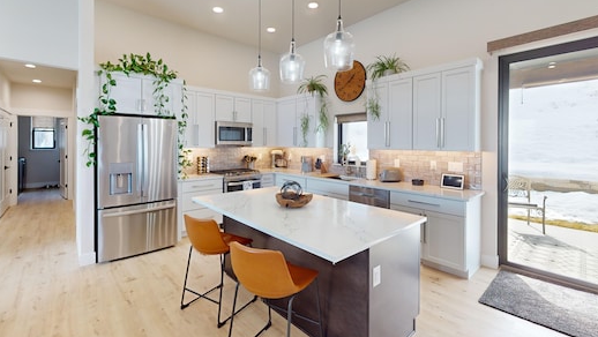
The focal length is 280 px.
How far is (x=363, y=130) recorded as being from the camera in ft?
15.8

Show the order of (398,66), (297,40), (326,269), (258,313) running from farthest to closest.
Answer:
(297,40) → (398,66) → (258,313) → (326,269)

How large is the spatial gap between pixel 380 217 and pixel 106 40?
4626 millimetres

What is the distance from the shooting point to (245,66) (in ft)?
19.1

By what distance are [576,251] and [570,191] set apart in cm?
64

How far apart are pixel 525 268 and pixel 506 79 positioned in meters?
2.15

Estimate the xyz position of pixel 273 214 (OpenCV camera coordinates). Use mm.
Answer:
(-212, 364, 2262)

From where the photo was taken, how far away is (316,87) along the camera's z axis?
16.9 feet

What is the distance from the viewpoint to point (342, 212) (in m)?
2.37

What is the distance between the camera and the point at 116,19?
13.8 feet

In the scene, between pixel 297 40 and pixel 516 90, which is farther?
pixel 297 40

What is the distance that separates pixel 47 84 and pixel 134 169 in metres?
5.01

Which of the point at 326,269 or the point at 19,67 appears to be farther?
the point at 19,67

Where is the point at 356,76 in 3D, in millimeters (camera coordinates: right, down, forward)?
(936, -1519, 4716)

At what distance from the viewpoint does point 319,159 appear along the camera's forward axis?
5396 mm

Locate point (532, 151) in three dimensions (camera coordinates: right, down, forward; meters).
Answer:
(2.59, -0.19, 3.23)

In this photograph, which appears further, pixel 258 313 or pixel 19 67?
pixel 19 67

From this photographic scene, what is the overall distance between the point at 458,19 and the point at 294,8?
2208 mm

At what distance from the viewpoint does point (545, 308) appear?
257 cm

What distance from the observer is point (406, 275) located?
212 centimetres

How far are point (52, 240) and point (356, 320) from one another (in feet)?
15.7

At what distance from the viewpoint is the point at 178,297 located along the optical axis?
2.72m

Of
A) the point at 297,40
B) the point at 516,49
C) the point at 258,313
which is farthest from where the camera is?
the point at 297,40
